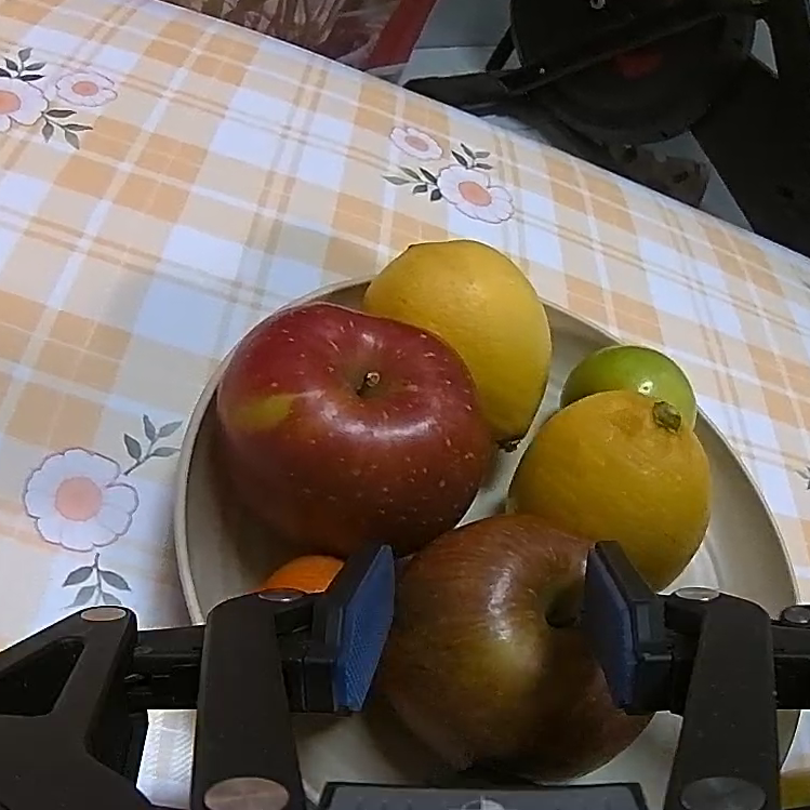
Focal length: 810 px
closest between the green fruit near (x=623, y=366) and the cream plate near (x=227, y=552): The cream plate
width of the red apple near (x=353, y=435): 6.6 centimeters
